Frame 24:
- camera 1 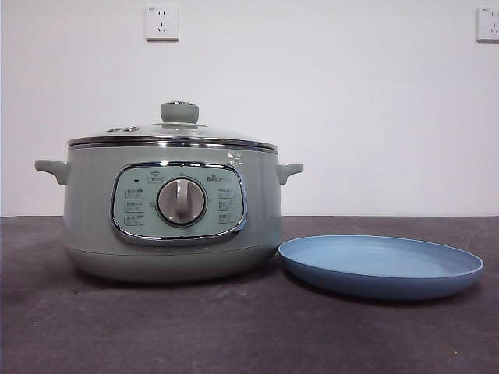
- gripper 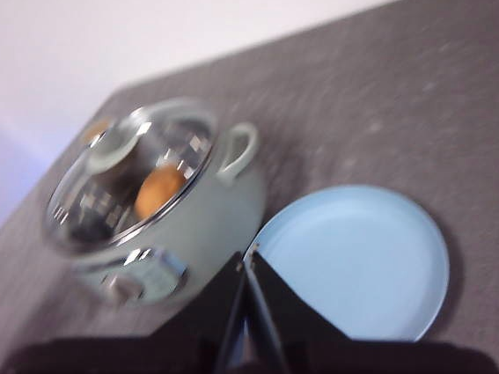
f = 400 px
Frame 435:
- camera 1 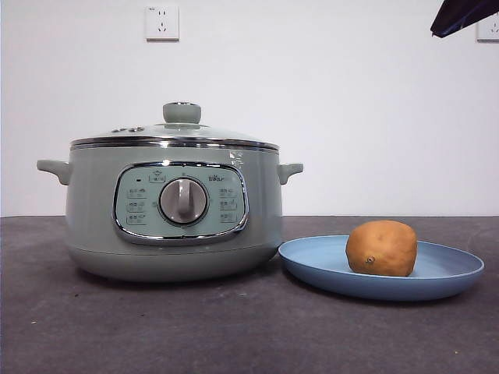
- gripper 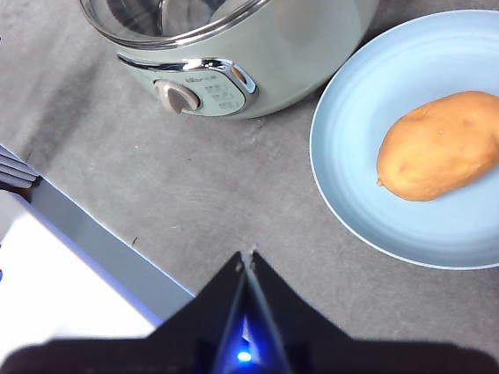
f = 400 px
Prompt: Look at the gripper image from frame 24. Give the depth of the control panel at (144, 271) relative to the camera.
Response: 15 inches

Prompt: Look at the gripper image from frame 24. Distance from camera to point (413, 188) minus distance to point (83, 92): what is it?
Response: -29 inches

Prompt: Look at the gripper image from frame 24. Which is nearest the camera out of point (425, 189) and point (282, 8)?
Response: point (425, 189)

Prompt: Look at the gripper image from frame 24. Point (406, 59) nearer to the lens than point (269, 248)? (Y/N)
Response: N

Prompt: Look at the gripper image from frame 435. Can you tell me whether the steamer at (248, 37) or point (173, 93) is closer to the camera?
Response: the steamer at (248, 37)

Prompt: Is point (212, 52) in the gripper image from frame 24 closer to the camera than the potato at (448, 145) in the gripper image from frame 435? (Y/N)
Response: N

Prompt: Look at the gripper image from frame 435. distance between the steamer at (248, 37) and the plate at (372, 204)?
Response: 6 inches

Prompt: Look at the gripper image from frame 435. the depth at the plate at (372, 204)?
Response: 13 inches

